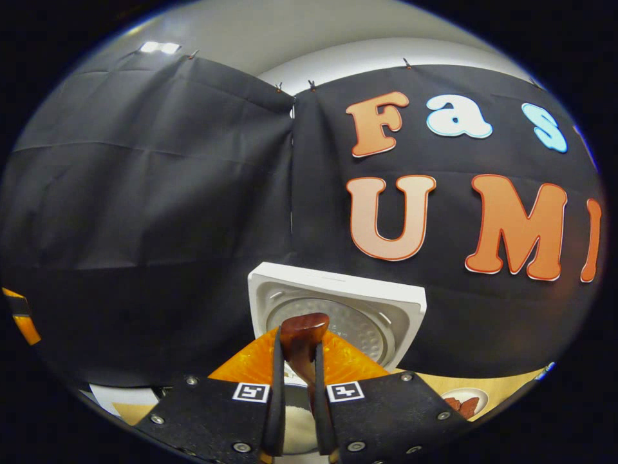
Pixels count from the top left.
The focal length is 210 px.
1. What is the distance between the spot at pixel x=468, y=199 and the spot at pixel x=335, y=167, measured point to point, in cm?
Around 49.6 centimeters, point to point.
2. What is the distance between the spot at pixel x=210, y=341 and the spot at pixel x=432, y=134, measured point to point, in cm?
Around 125.6 centimeters, point to point.
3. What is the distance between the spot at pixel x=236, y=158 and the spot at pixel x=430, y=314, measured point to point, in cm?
Around 99.3 centimeters, point to point.
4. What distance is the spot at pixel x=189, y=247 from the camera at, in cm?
The spot at pixel x=189, y=247 sits about 71.9 centimeters away.
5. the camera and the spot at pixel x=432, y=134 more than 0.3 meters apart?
Yes.
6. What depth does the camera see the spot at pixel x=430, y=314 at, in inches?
It's roughly 20.3 inches from the lens.
